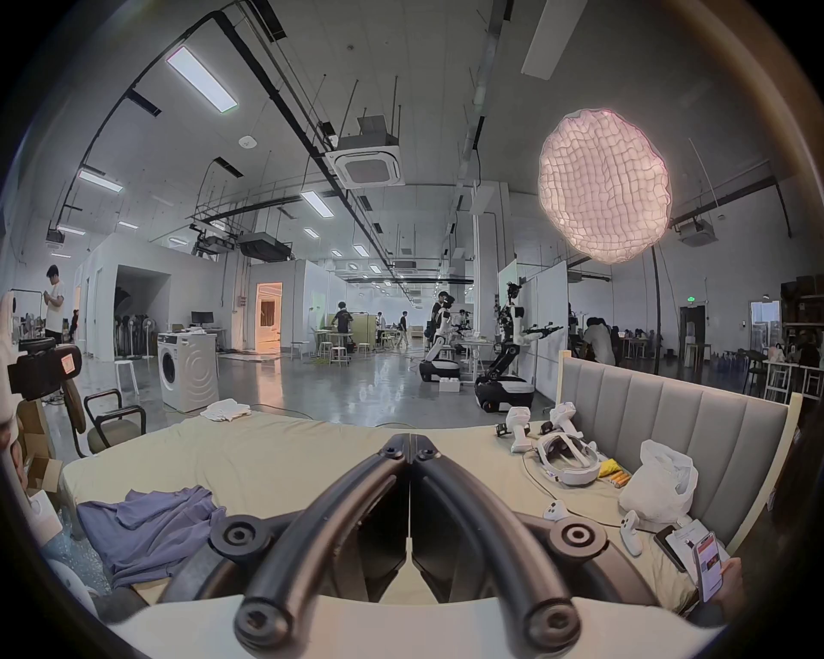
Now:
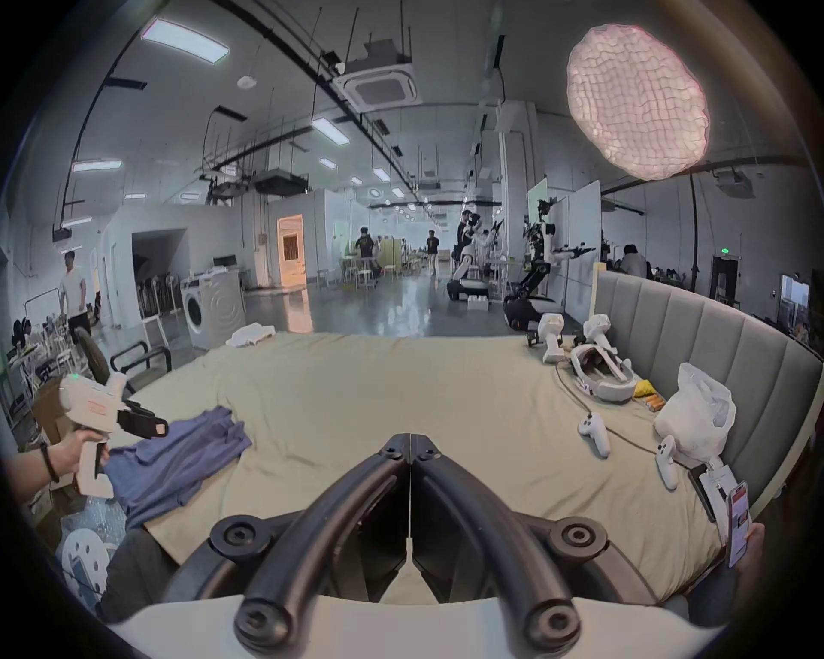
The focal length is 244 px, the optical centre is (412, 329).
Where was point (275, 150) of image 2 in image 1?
[264, 214]
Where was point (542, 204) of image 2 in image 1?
[512, 287]
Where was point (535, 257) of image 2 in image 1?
[505, 340]
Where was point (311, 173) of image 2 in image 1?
[294, 242]
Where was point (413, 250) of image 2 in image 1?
[386, 326]
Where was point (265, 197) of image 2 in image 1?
[248, 259]
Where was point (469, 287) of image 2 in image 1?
[441, 368]
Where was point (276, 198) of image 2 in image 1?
[259, 262]
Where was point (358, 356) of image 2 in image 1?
[333, 447]
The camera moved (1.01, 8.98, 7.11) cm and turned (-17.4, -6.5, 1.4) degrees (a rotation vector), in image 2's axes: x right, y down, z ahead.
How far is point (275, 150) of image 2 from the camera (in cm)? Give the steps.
Match in image 1: (264, 214)
Lens distortion: too large to triangulate
Depth by eye ≈ 553.2 cm
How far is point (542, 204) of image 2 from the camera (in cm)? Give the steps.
Match in image 1: (512, 287)
Lens distortion: too large to triangulate
Depth by eye ≈ 226.5 cm
